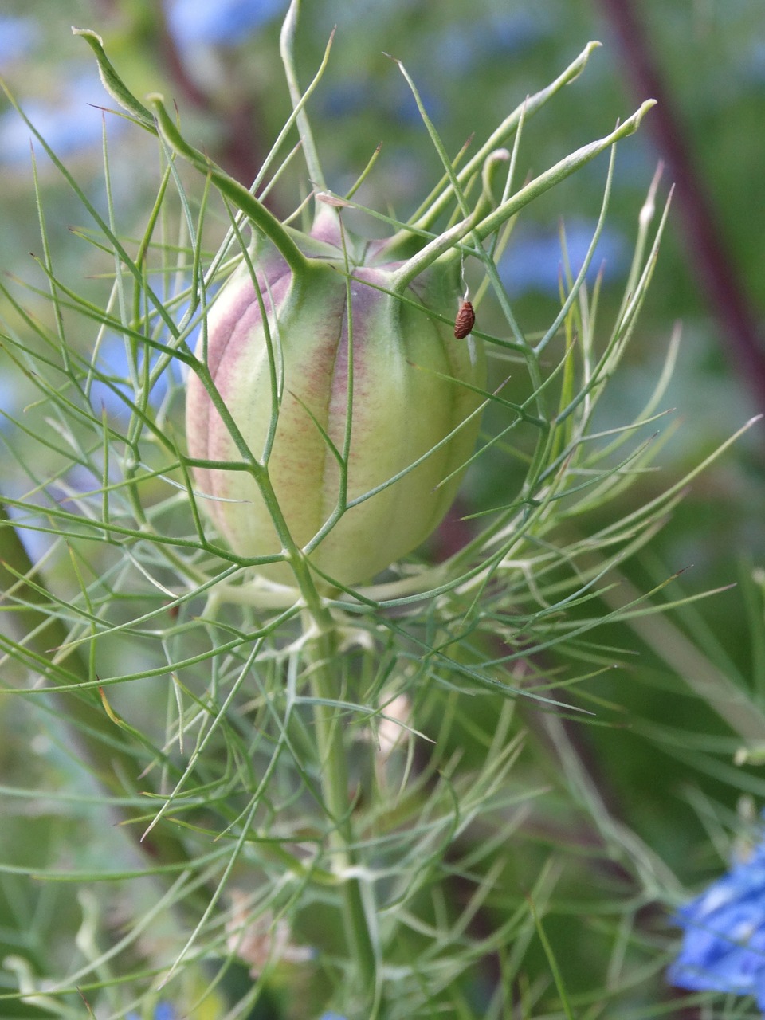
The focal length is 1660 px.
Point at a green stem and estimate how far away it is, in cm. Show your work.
Position in the image: (331, 756)
Endpoints: (266, 470), (372, 1013)
Size in pixels = sqrt((372 - 266)**2 + (1013 - 470)**2) = 553 px
True size ~ 4.7 cm
Depth = focal length * true size / size in pixels = 1660 * 4.7 / 553 = 14.1 cm
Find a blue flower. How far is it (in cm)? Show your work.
Position in the image: (549, 258)
Endpoints: (499, 269), (626, 245)
Size in pixels = sqrt((626 - 499)**2 + (269 - 245)**2) = 129 px
True size ~ 3.4 cm
Depth = focal length * true size / size in pixels = 1660 * 3.4 / 129 = 43.8 cm
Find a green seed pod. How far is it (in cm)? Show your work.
Position in the image: (319, 406)
Endpoints: (321, 568), (339, 253)
Size in pixels = sqrt((339 - 321)**2 + (568 - 253)**2) = 316 px
True size ~ 2.3 cm
Depth = focal length * true size / size in pixels = 1660 * 2.3 / 316 = 12.1 cm
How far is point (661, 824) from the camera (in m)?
0.324
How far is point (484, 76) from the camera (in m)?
0.571
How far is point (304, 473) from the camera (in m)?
0.120
